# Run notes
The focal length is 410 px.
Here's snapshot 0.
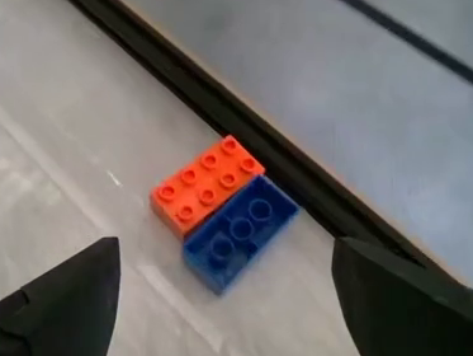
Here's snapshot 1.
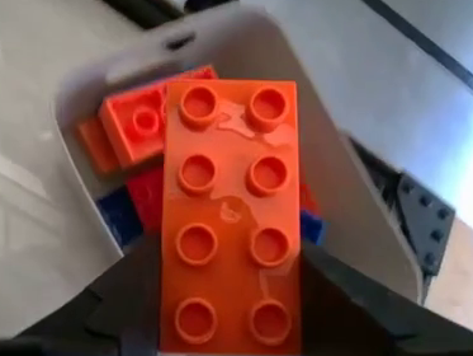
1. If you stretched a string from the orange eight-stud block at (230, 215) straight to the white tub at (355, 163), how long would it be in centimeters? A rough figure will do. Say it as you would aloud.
sixteen centimetres
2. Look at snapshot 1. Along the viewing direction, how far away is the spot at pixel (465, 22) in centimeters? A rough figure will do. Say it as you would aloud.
one hundred ninety-three centimetres
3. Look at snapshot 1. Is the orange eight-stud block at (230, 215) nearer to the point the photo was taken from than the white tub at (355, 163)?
yep
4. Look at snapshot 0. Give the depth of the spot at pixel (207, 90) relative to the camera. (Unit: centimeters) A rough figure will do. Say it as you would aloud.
twenty-nine centimetres
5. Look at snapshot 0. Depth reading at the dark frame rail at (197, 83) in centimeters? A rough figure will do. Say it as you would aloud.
twenty-nine centimetres
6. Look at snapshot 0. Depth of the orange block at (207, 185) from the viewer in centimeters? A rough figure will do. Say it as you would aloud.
twenty-four centimetres
